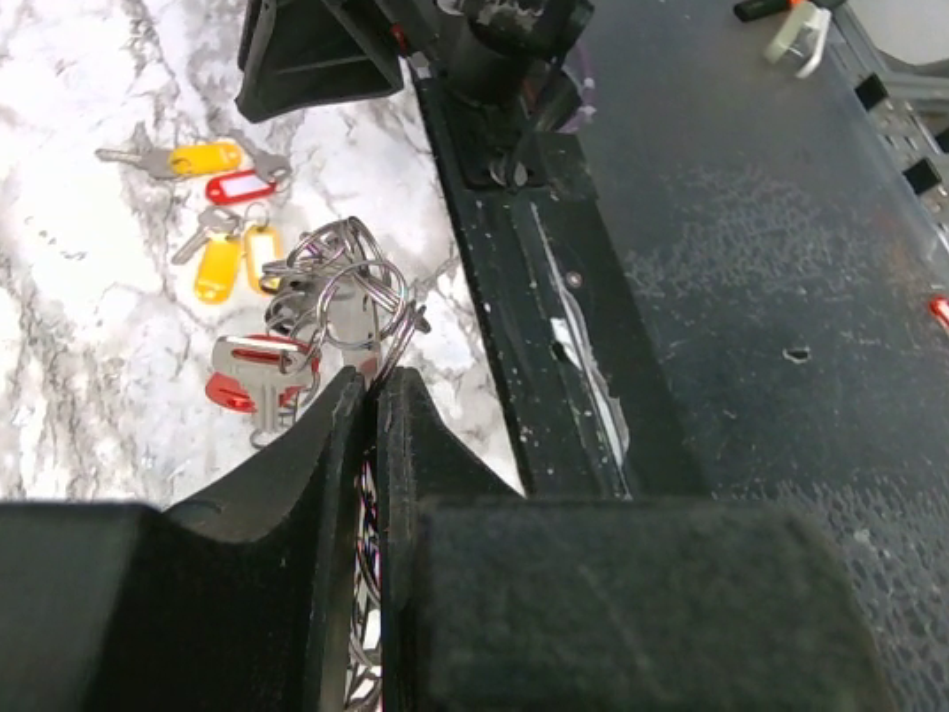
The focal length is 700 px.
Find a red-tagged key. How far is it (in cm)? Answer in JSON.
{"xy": [232, 188], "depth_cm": 46.2}
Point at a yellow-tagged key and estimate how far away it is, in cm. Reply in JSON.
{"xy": [209, 158], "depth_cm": 46.7}
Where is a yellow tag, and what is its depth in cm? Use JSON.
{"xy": [220, 259], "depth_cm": 43.4}
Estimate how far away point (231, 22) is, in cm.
53.1
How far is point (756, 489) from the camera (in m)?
0.474
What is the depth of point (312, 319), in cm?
18.2
